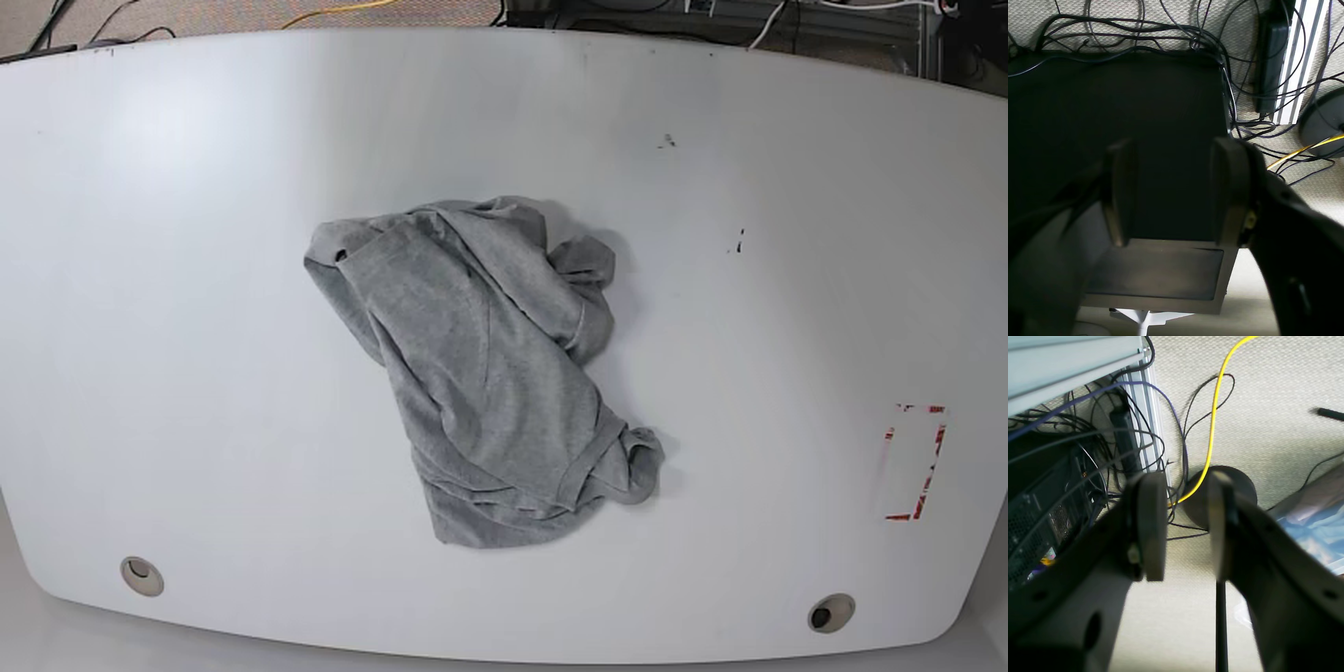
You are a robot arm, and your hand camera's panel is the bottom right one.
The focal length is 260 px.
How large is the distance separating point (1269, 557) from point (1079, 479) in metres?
0.555

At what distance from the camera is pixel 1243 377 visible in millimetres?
519

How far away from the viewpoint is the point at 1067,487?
1.713ft

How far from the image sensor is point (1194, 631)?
3.375ft

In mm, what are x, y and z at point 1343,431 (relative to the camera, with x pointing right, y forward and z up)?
(375, 557, 162)

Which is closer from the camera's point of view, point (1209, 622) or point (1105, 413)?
point (1105, 413)

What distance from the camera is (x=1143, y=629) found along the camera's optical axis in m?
1.060

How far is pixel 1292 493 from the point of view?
658 mm

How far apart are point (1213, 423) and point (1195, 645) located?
3.092 ft

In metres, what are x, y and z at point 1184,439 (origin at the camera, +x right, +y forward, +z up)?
(0.020, 0.604, 0.154)

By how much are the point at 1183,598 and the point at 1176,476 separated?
0.479m

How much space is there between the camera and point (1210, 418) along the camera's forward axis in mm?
572

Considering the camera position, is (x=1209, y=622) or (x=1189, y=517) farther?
(x=1209, y=622)

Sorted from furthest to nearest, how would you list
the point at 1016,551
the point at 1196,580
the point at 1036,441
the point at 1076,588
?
the point at 1196,580 > the point at 1036,441 > the point at 1016,551 > the point at 1076,588

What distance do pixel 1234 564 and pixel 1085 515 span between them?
0.559m

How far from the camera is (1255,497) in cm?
67.0

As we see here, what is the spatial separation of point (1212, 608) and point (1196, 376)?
76.4 cm

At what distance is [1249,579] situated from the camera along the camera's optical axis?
0.280 feet

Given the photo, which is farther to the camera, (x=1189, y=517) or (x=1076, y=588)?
(x=1189, y=517)

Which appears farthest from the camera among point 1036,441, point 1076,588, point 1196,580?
point 1196,580

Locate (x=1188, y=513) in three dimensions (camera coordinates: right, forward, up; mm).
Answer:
(35, 684, -24)

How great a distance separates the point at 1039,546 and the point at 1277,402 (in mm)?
545

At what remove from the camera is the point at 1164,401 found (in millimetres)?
560
